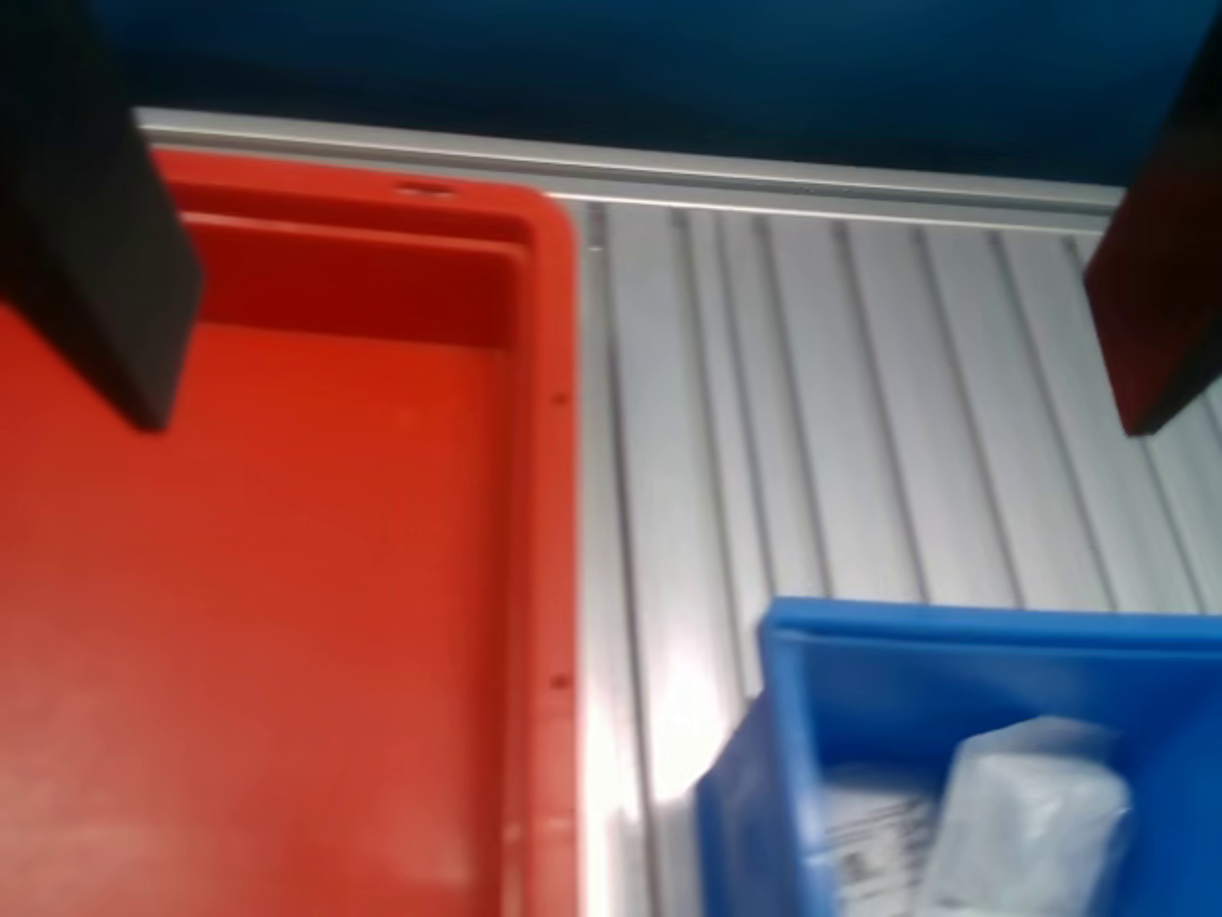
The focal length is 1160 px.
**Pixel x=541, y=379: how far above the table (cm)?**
~7.8cm.

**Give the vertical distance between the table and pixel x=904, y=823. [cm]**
~3.4cm.

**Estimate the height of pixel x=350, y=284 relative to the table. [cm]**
~3.4cm.

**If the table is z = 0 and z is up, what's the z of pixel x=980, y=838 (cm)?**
~5.8cm.

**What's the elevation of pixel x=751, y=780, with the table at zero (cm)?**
~8.0cm.

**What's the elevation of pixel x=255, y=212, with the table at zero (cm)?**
~6.4cm.

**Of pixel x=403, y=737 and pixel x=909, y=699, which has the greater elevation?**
Pixel x=909, y=699.

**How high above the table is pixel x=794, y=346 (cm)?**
~0.0cm.

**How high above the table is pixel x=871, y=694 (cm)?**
~8.9cm.

